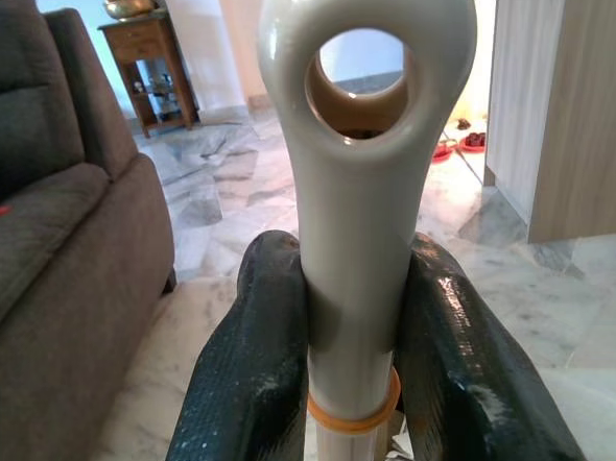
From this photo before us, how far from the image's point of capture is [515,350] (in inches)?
2.78

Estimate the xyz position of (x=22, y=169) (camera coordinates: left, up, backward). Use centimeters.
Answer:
(56.2, 12.1, -85.8)

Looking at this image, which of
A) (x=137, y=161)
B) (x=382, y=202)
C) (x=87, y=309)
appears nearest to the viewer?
(x=382, y=202)

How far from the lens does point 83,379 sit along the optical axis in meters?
0.81

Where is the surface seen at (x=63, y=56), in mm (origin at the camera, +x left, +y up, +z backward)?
(518, 369, -921)

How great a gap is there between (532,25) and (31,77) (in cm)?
111.4

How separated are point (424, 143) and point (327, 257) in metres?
0.03

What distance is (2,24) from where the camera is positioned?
0.82m

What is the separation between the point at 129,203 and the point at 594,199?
1172mm

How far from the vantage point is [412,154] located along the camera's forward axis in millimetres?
70

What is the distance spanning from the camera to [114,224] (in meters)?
0.92

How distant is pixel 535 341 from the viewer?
36.16 inches

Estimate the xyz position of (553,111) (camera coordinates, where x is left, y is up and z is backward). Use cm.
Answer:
(-57.3, 27.9, -97.9)

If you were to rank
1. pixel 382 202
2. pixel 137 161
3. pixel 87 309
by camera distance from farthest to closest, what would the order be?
1. pixel 137 161
2. pixel 87 309
3. pixel 382 202

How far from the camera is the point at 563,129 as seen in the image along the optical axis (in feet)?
3.28

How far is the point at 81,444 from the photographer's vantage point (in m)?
0.80

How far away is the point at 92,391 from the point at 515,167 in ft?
3.93

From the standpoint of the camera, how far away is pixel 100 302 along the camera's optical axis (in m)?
0.86

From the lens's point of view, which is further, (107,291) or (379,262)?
(107,291)

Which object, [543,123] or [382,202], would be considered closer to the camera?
[382,202]

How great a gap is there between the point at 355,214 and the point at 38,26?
104.0 cm

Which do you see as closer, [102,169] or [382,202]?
[382,202]
